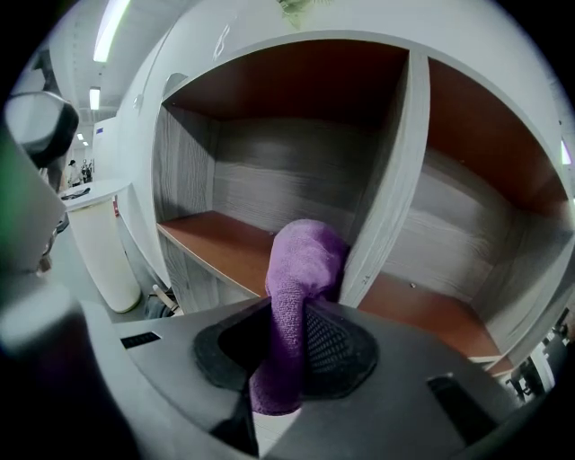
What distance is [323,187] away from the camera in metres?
0.196

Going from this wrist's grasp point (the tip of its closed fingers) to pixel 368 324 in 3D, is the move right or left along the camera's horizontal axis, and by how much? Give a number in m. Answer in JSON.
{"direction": "right", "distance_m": 0.050}

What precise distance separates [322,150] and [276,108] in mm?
92

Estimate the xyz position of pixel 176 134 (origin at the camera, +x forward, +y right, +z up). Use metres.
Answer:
(0.161, -0.189, 0.163)

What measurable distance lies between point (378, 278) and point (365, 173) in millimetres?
158

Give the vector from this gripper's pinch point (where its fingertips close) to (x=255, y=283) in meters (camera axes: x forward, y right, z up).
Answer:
(0.024, -0.026, -0.001)

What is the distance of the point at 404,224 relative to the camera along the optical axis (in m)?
0.164

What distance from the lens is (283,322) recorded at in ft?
0.296

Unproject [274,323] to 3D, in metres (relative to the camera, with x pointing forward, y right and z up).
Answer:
(0.091, -0.011, -0.071)

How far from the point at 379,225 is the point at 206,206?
0.321 m

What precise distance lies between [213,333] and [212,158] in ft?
1.018

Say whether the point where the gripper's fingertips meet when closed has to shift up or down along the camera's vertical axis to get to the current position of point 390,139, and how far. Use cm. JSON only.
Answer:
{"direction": "up", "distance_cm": 12.1}

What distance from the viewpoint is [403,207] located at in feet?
0.185

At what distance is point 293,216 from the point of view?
22.9 cm

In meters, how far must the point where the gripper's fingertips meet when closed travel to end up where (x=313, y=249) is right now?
0.048

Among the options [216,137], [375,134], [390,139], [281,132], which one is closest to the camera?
[390,139]

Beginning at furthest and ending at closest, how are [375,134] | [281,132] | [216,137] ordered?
1. [216,137]
2. [281,132]
3. [375,134]

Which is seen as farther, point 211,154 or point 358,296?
point 211,154

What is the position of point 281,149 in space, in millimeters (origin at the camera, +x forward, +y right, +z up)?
(202, -11, 132)

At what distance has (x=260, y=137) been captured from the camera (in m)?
0.208

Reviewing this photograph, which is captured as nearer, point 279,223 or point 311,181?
point 311,181

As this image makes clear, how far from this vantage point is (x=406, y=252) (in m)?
0.172

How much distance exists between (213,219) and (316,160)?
0.219m

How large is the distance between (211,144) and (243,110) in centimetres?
10.8

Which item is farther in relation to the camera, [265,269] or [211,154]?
[211,154]

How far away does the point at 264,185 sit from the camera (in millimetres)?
232

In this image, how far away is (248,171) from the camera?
0.775ft
